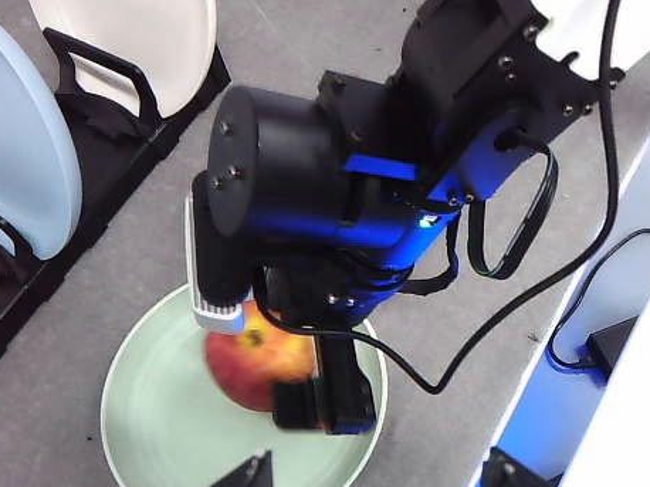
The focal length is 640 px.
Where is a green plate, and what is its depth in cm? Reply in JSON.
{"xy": [175, 435], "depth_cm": 46.1}
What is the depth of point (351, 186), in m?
0.25
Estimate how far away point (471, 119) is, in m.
0.24
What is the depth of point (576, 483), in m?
0.42
